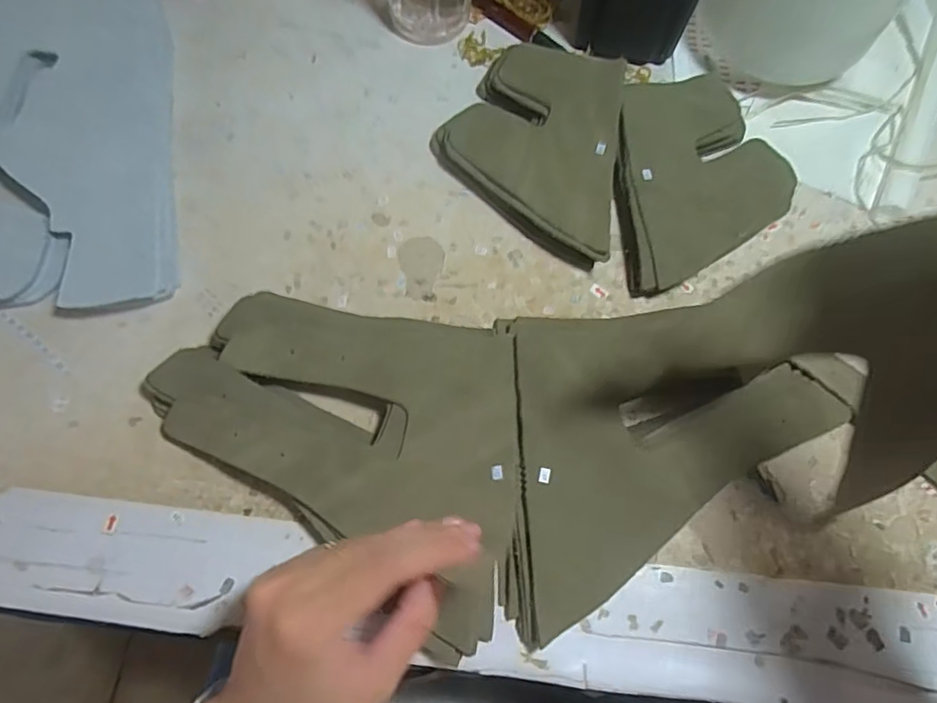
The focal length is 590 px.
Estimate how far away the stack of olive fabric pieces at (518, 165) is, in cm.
39.3
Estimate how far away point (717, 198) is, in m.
0.371
